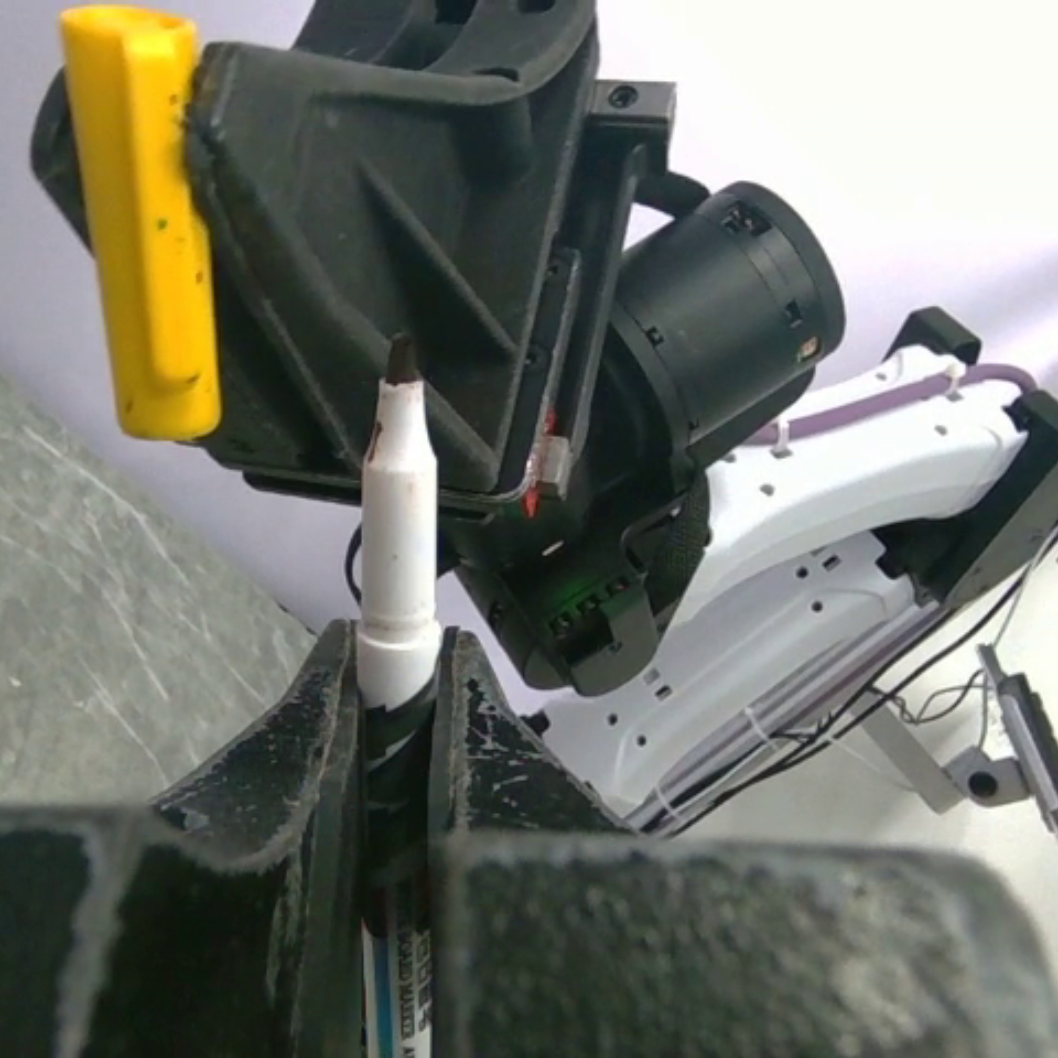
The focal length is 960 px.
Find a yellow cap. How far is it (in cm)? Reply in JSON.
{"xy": [128, 45], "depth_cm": 8.4}
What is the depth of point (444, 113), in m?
0.145
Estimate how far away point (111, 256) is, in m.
0.093
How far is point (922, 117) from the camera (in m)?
0.715
